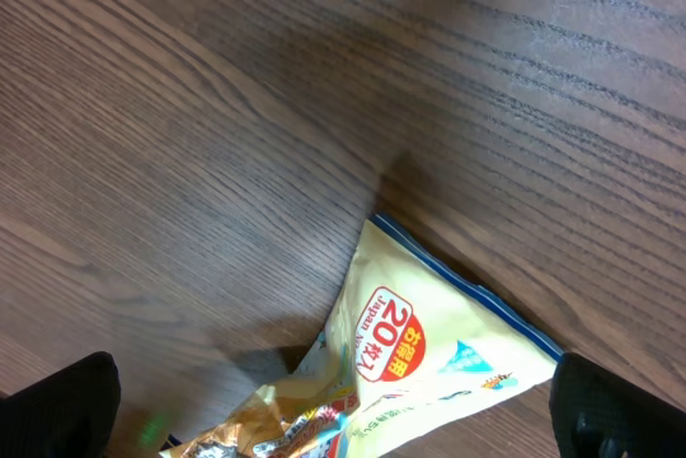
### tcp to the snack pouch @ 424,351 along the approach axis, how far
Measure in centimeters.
7.3

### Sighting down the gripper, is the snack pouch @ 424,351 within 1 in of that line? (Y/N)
N.

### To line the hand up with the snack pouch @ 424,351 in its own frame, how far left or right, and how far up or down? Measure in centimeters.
4.5 right, then 5.9 down

